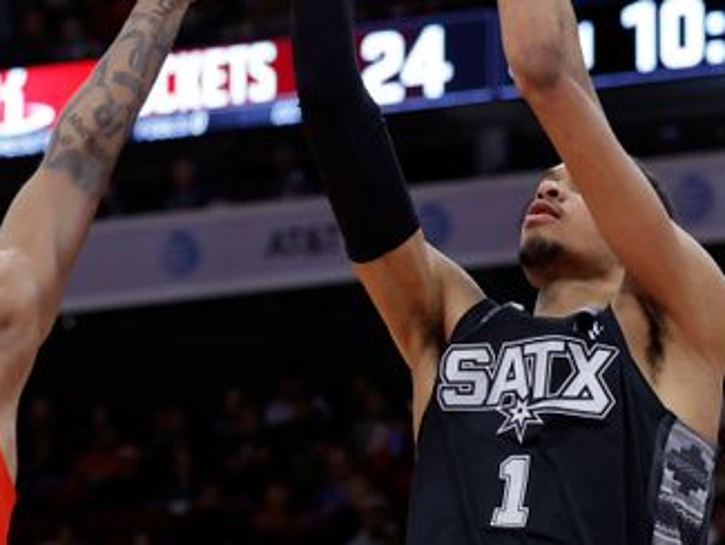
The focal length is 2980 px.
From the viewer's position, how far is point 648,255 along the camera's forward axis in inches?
210

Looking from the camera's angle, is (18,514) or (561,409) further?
(18,514)

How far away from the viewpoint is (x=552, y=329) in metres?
5.41

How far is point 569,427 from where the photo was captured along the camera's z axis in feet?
17.2

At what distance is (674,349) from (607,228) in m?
0.29

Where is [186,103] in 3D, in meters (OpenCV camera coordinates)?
(-1.49, -1.42, 25.11)

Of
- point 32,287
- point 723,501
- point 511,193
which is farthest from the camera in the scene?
point 511,193

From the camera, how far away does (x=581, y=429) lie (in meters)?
5.25

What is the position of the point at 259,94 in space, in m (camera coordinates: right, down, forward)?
(-0.86, -1.48, 24.79)

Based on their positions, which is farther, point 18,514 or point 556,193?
point 18,514

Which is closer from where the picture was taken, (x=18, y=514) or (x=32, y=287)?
(x=32, y=287)

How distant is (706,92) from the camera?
23895 millimetres

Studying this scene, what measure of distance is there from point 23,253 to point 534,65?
0.96m

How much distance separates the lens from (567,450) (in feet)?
17.2

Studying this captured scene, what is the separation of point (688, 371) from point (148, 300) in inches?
777

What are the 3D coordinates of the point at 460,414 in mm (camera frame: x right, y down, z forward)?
(176, 254, 5368)

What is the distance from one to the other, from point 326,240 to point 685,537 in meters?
19.2

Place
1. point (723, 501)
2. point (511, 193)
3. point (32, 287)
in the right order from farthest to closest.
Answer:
point (511, 193) → point (723, 501) → point (32, 287)

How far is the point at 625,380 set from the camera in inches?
209

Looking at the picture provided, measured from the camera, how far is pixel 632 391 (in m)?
5.30

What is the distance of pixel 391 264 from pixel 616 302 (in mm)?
423

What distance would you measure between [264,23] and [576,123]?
20.2 metres

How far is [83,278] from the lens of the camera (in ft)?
83.4
